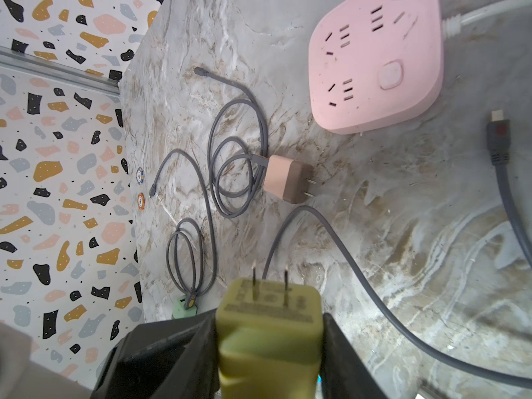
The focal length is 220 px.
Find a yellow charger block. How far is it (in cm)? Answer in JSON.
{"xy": [268, 320], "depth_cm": 7.6}
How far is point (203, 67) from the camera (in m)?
0.374
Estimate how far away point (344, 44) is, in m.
0.185
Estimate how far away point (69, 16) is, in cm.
48.9
